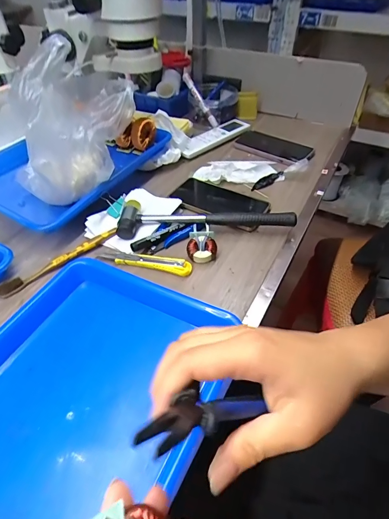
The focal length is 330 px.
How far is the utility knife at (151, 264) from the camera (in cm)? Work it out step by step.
Edge pixels: (99, 254), (192, 271)
Real span across the view ≈ 13.5 cm
Span in pixels = √((192 - 99)² + (271 - 254)²) = 95 px
Distance = focal length × real span / span in pixels = 330 × 13.5 / 95 = 46.9 cm
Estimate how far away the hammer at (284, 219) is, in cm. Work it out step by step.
Edge pixels: (118, 219), (297, 219)
Real span across the view ≈ 27.8 cm
Span in pixels = 297 - 118 = 179 px
Distance = focal length × real span / span in pixels = 330 × 27.8 / 179 = 51.3 cm
